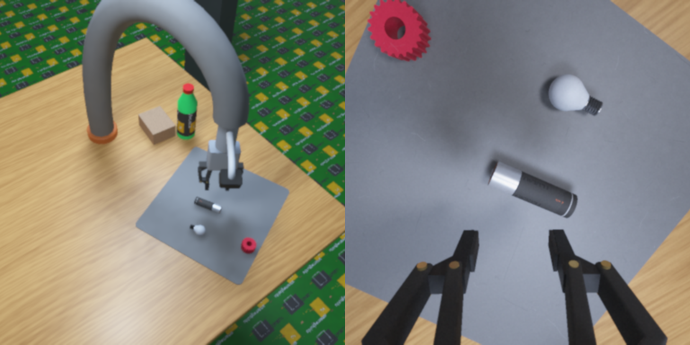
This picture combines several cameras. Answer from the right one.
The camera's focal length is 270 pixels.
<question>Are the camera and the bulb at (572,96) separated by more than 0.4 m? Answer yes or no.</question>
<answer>No.</answer>
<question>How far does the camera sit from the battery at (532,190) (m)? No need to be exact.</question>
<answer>0.21</answer>
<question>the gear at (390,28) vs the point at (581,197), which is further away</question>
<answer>point at (581,197)</answer>
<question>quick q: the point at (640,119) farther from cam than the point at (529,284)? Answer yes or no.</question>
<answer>No.</answer>
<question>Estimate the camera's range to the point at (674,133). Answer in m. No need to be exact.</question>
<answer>0.22</answer>
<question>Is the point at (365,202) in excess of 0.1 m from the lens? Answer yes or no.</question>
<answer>Yes.</answer>
